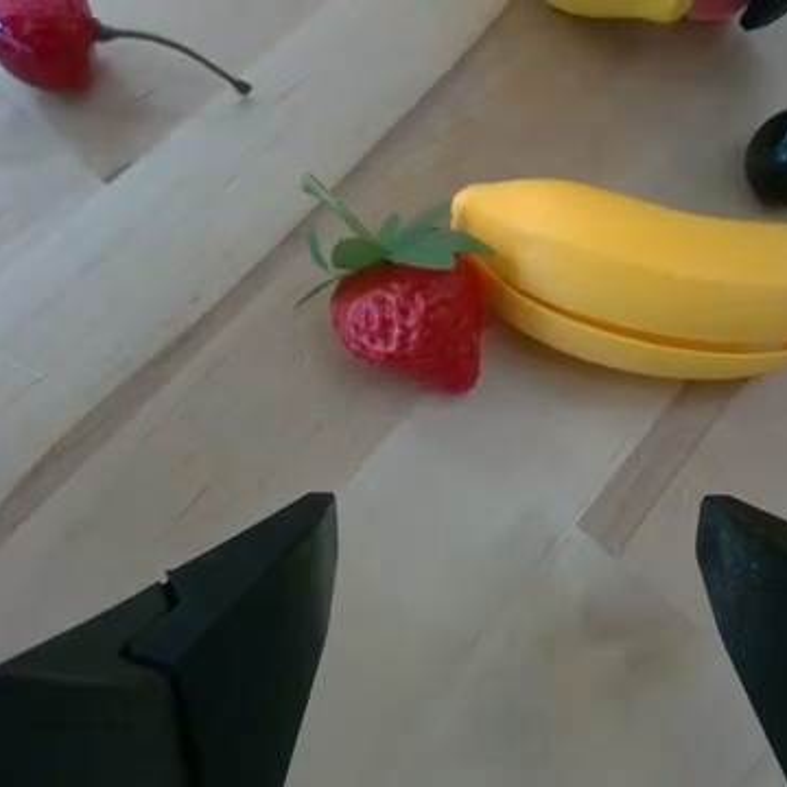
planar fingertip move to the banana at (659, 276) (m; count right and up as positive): [0.03, 0.03]
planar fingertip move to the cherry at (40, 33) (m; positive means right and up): [-0.10, 0.08]
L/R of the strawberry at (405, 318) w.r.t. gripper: left
